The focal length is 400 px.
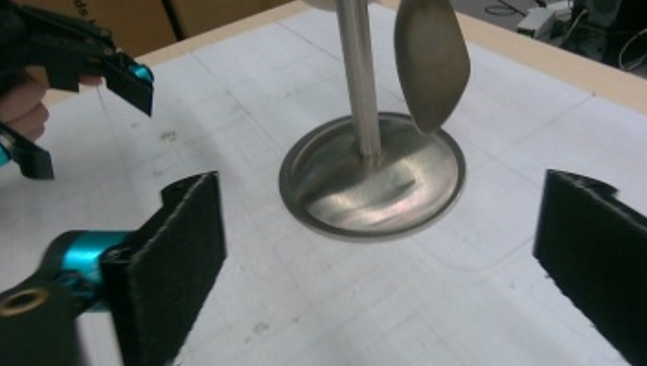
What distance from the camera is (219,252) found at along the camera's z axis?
95 mm

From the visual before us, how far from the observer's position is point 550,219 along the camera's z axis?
9.1 centimetres

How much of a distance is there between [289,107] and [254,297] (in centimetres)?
21.0

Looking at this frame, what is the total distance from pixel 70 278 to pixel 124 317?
1.2 centimetres

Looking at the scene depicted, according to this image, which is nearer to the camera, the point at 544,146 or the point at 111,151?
the point at 544,146

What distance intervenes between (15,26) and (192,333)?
220mm

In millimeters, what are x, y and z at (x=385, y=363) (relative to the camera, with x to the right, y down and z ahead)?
(33, 95, 211)

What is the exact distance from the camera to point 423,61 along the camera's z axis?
194mm

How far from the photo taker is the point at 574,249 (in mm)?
83

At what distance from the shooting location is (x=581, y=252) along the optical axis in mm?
81

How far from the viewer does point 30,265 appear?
304 millimetres

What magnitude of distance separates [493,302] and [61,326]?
0.725ft

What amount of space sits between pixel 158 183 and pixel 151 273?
30.2 centimetres

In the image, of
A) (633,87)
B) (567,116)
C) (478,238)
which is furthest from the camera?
(633,87)

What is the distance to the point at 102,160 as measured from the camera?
0.385 metres

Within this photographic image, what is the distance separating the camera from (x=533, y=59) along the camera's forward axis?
0.434m

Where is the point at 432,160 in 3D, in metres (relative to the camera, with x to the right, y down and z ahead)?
(0.086, -0.017, 0.309)

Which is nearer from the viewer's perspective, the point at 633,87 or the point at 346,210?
the point at 346,210

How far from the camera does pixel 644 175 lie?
270mm

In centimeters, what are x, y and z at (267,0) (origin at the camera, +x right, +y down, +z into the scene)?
(-26.5, -86.6, 189.2)

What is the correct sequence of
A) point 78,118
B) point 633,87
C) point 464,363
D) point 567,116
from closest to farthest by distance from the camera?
point 464,363 < point 567,116 < point 633,87 < point 78,118

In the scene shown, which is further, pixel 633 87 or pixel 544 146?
pixel 633 87

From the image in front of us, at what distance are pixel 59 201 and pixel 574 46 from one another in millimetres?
1715
